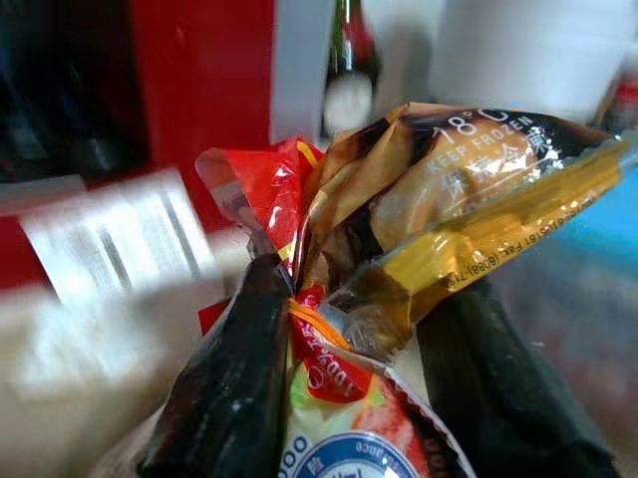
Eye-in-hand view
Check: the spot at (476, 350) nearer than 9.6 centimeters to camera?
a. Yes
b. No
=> a.
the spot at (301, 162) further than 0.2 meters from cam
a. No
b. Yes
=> a.
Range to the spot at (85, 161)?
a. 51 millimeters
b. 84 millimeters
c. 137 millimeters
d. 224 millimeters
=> d.
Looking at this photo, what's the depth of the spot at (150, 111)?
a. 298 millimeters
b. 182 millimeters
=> b.
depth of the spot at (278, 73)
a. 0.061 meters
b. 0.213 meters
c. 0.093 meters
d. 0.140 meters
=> b.
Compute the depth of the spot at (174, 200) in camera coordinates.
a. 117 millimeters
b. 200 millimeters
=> b.
